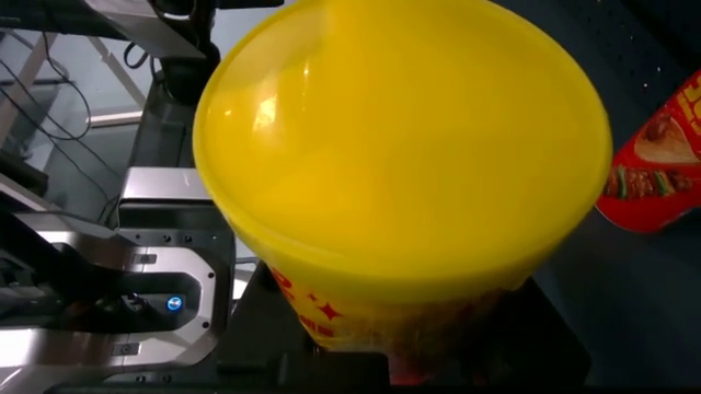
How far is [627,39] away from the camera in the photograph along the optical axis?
377mm

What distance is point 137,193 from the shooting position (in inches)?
19.44

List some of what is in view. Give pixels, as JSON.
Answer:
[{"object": "held can", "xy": [405, 164]}]

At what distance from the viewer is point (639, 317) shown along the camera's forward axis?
251 millimetres

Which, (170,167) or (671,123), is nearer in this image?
(671,123)

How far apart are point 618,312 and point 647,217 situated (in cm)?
7.6

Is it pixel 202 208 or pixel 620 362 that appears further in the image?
pixel 202 208

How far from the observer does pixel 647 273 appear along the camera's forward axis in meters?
0.27

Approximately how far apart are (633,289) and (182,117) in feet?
1.99

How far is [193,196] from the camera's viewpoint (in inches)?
19.60

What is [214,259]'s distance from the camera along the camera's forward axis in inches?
19.20

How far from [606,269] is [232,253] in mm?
425

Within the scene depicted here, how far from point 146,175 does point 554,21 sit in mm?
577

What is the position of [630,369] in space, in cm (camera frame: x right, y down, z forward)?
(18.9, 11.6, 23.5)

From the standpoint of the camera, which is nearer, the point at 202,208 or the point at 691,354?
the point at 691,354

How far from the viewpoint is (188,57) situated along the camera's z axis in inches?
19.77

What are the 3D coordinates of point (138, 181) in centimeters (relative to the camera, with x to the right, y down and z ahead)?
(-29.9, -2.2, 50.5)

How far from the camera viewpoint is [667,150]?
0.23 metres
